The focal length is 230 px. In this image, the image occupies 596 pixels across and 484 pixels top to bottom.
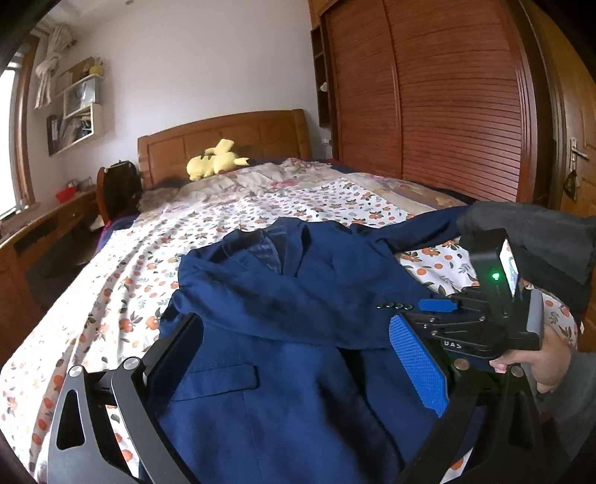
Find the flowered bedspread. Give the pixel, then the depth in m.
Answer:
[148, 245], 0.645 m

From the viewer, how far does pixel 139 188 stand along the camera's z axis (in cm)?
151.7

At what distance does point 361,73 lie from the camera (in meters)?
1.14

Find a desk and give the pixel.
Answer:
[44,231]

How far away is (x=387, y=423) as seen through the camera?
0.17 m

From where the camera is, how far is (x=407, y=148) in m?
1.01

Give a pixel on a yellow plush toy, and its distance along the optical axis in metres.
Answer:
(214, 161), 1.556 metres

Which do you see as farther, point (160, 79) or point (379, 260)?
point (160, 79)

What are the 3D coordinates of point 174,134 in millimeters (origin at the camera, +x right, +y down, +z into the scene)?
(-1014, -904, 1551)

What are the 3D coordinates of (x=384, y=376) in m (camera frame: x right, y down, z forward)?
(0.100, 0.154, 0.218)

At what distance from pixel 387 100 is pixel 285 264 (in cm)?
112.1

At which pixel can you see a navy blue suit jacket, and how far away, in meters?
[282, 328], 0.301 meters

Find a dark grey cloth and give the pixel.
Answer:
(529, 238)

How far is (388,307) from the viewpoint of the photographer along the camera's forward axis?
1.064ft

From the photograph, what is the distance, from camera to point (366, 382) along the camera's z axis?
0.708 ft

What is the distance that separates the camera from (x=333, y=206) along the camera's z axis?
84.7cm

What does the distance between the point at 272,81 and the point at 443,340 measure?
2.21m

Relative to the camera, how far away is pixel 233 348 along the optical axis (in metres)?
0.29

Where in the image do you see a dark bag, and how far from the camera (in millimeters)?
[119, 189], 1090 millimeters

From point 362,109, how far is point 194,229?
1.24m

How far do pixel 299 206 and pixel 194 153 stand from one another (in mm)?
1279

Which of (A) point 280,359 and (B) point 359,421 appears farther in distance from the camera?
(A) point 280,359
